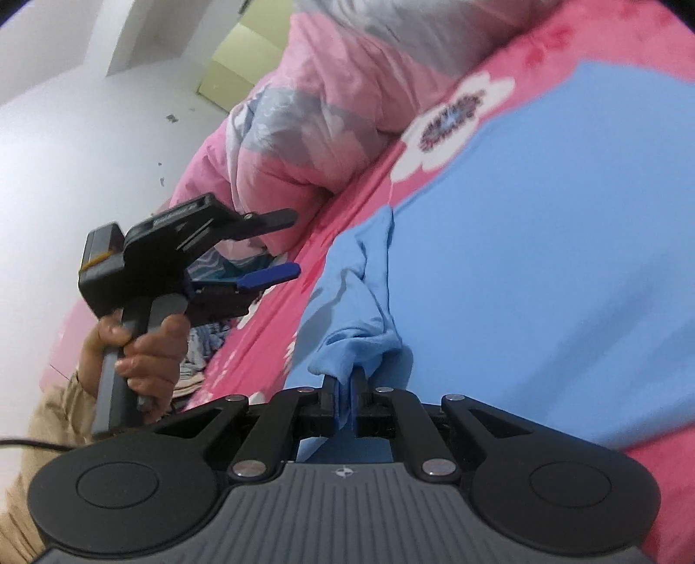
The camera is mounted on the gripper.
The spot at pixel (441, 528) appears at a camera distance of 3.9 centimeters.
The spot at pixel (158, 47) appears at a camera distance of 189.5 centimeters.
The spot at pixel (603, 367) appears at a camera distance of 7.9 centimeters.
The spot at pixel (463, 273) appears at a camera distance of 18.1 centimeters.
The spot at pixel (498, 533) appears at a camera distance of 3.6 centimeters.
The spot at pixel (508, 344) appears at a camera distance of 12.4 centimeters.
